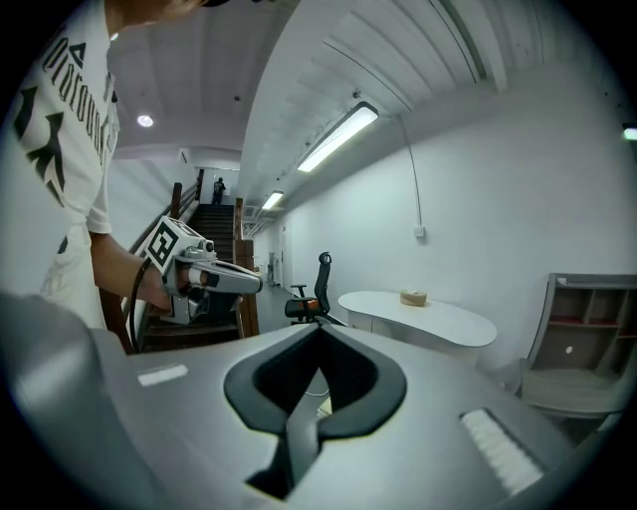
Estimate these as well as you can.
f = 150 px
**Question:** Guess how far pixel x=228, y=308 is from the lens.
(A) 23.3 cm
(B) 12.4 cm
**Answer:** (A) 23.3 cm

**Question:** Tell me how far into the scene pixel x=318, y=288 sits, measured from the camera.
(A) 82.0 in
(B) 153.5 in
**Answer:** (A) 82.0 in

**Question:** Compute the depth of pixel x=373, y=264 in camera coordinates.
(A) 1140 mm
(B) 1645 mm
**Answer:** (B) 1645 mm

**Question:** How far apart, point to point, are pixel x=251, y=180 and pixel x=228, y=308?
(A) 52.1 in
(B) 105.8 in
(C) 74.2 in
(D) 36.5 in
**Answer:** (B) 105.8 in

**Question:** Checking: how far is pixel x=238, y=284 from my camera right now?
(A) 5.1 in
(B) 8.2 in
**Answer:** (B) 8.2 in

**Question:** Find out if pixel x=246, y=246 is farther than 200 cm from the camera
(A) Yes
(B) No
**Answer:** (B) No

